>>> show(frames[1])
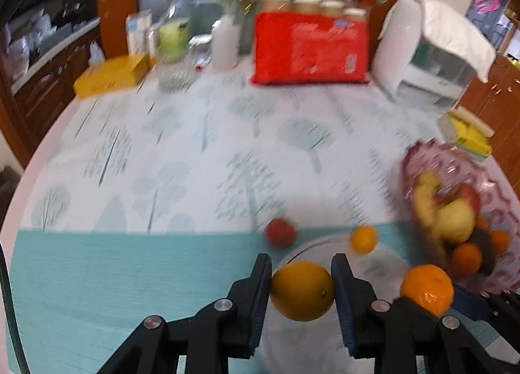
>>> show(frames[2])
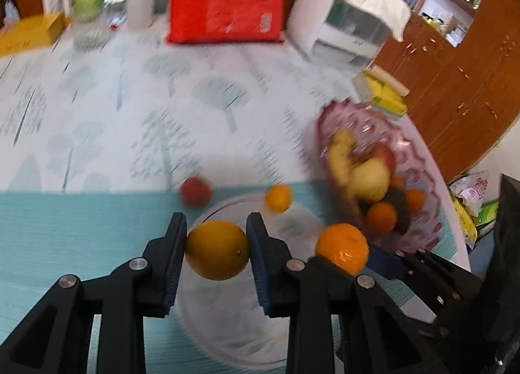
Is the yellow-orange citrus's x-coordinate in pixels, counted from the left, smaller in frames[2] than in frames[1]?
yes
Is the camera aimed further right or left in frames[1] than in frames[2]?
left
